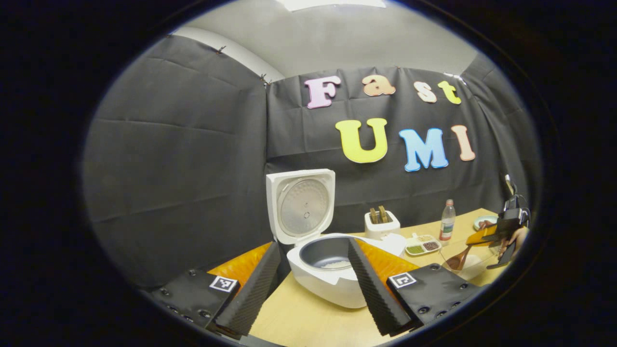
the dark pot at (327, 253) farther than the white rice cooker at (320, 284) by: 8 in.
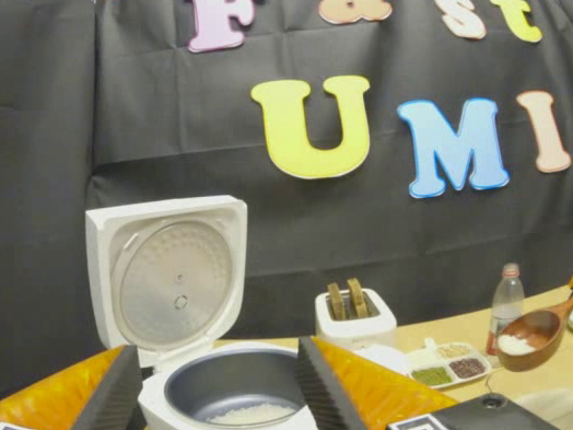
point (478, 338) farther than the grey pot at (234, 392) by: 7 in.
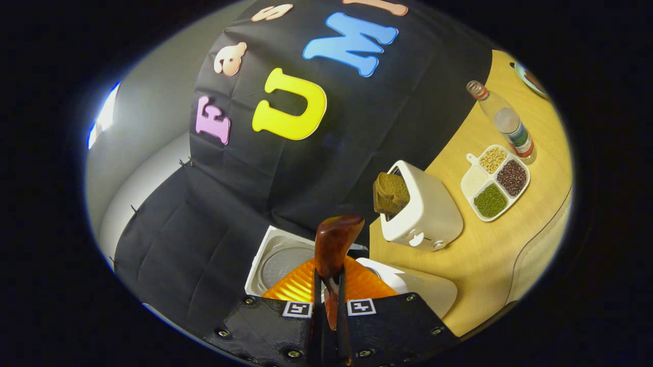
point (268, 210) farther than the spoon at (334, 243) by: 35 in.
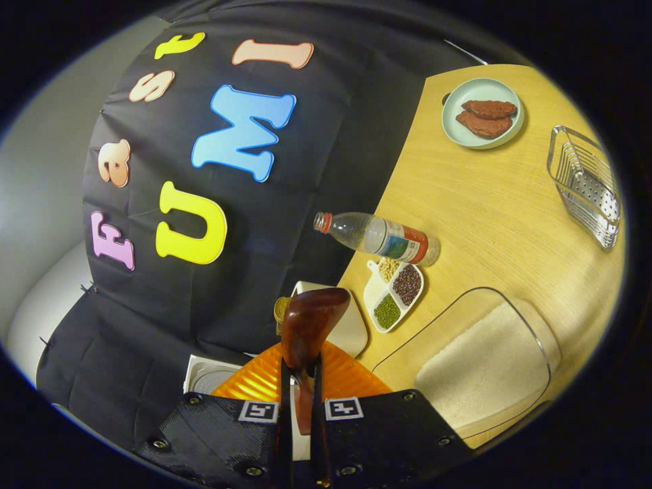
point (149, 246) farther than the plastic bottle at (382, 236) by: 14 in.
